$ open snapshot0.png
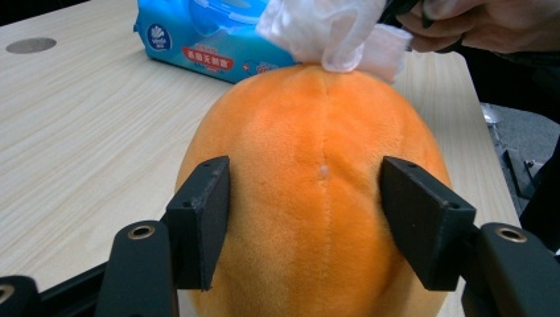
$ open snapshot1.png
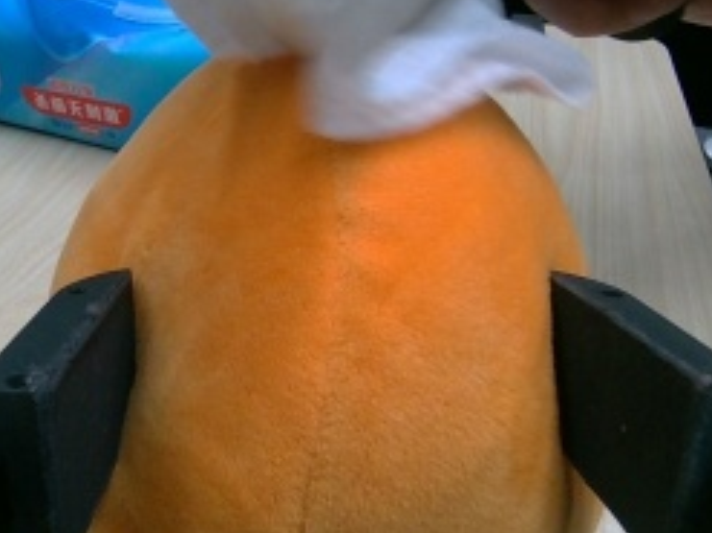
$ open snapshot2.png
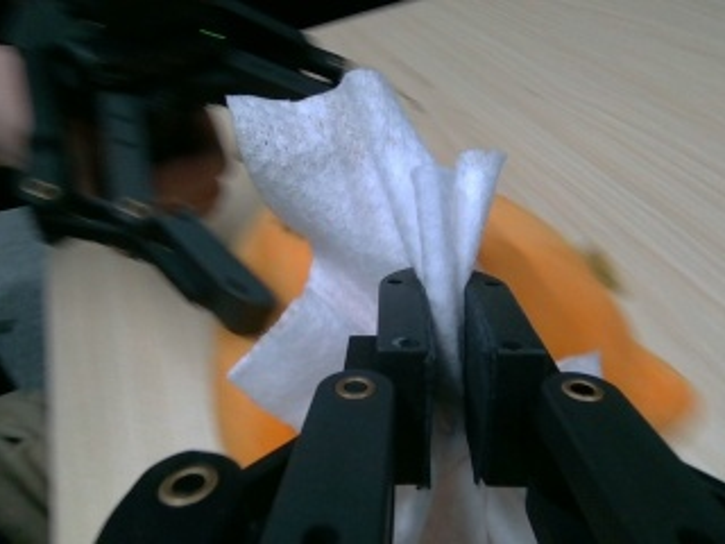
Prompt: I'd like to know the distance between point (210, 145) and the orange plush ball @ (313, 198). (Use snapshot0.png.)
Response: 4.8cm

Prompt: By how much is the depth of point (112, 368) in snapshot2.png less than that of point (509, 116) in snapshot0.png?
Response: 128.4cm

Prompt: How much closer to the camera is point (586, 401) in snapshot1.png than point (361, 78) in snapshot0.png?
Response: 2.7cm

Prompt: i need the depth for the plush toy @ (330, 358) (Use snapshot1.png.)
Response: 7.6cm

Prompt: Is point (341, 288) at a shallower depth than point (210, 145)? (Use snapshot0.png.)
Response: yes

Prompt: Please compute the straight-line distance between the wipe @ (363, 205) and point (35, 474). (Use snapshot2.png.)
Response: 29.9cm

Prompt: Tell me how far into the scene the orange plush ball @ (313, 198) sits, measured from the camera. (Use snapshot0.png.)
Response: 8.4cm

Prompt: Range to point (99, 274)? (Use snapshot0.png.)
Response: 6.1cm

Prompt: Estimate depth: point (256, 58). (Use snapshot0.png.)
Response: 26.8cm

